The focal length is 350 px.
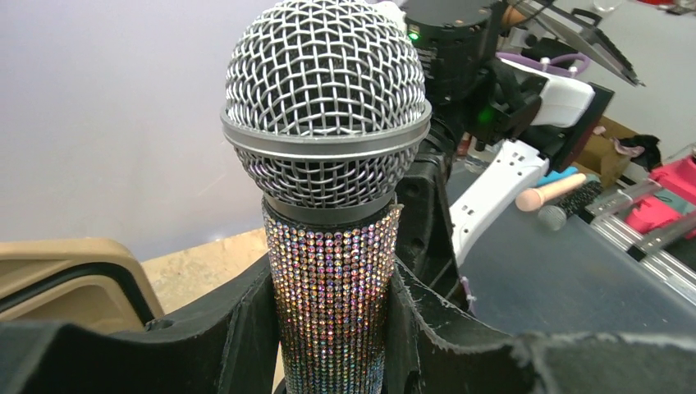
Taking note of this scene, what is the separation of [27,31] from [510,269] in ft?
2.524

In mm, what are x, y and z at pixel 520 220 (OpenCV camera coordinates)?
(360, 44, 755)

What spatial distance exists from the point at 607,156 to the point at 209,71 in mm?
2220

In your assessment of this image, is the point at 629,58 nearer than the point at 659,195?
No

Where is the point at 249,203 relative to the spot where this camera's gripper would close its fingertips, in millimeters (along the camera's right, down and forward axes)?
(-191, -18, 527)

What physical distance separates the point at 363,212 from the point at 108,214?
0.607 metres

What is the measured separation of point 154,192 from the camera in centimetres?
57.1

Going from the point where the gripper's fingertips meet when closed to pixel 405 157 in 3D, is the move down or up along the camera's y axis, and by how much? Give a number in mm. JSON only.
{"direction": "up", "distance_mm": 35}

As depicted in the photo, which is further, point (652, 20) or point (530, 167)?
point (652, 20)

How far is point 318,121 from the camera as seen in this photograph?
0.245 ft

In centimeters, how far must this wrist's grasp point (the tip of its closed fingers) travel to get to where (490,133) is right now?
18.5

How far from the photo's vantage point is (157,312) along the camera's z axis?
0.157 metres

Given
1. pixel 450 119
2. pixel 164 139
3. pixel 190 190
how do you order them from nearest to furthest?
pixel 450 119
pixel 164 139
pixel 190 190

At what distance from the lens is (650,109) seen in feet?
6.758

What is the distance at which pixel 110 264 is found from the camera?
132 millimetres

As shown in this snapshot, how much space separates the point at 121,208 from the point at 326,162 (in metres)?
0.607

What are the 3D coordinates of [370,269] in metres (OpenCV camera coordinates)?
(0.005, 0.019, 0.099)

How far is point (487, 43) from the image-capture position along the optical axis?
22.2 centimetres

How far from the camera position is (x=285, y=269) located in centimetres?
9.9

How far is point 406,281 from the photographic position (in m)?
0.107

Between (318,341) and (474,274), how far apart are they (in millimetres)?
584

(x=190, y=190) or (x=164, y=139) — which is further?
(x=190, y=190)

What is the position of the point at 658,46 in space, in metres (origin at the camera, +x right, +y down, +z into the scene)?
(1.735, -0.874, 1.984)

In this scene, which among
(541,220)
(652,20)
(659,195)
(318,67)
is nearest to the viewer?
(318,67)

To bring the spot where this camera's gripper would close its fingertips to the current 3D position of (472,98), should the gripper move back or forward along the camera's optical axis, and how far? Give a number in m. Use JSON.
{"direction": "forward", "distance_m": 0.115}

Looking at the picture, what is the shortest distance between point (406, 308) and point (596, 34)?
66.1 centimetres

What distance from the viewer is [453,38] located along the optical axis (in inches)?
7.77
